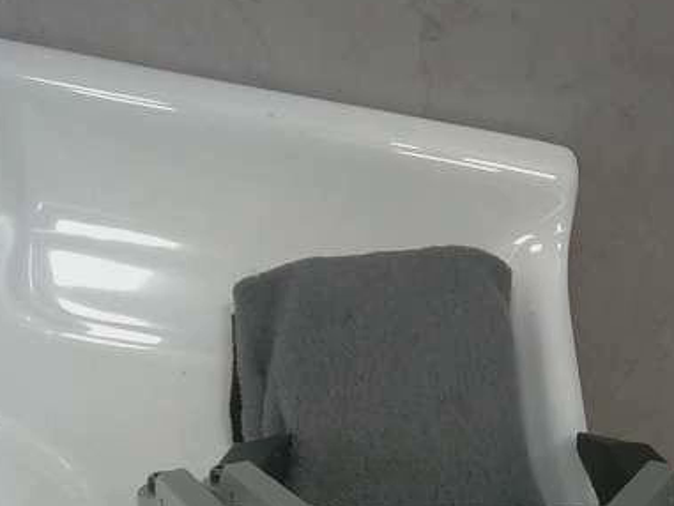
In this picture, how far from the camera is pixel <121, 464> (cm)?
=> 24
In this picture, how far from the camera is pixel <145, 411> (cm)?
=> 26
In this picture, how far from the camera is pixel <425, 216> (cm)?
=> 28
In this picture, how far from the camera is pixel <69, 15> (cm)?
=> 28
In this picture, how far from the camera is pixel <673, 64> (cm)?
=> 26
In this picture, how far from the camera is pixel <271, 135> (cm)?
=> 28
